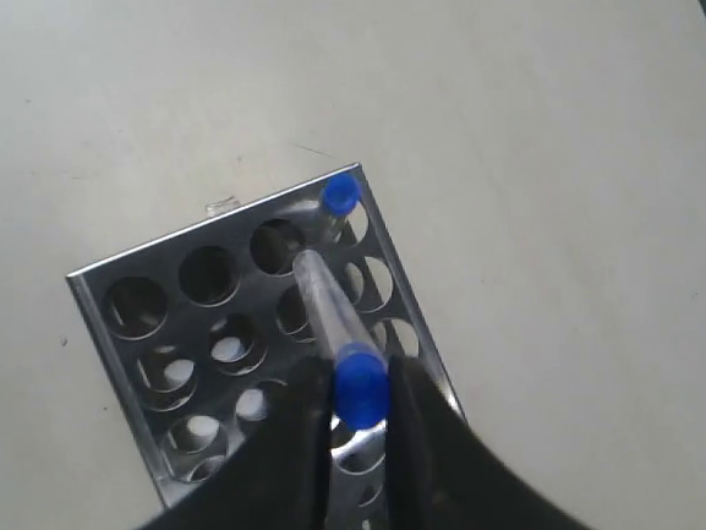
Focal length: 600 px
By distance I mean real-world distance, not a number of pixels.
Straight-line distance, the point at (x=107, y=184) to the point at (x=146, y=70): 0.059 m.
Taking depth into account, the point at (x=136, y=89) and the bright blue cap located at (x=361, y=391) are 0.230 m apart.
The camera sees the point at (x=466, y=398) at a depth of 0.329 m.
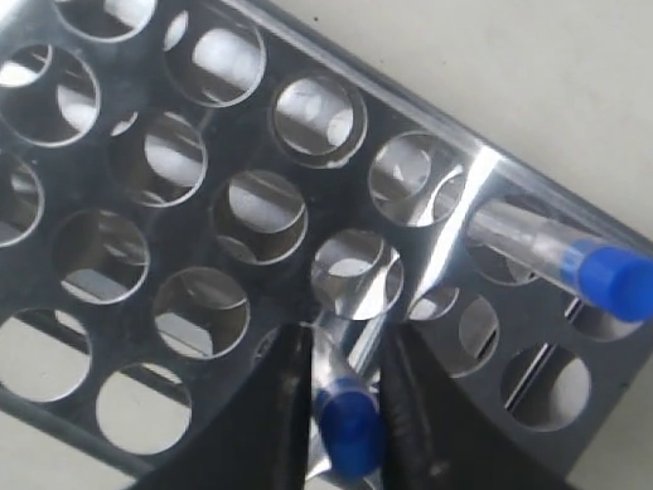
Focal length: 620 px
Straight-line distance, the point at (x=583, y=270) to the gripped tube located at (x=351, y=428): 0.050 m.
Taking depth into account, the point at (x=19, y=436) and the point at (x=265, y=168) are 0.166 m apart.
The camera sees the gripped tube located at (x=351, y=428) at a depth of 0.098 m.
